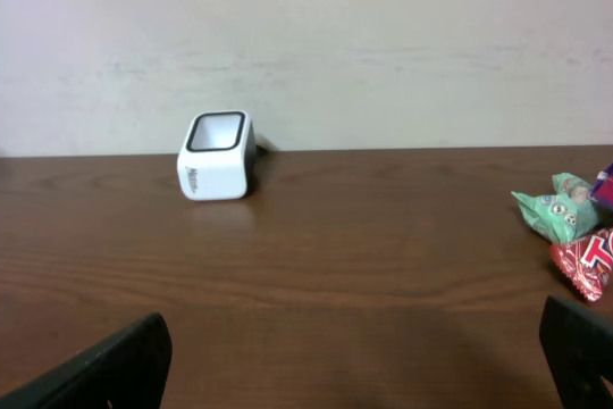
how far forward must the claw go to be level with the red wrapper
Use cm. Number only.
19.2
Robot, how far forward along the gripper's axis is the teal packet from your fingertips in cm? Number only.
25.7
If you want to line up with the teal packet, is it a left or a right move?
right
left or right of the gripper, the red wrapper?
right
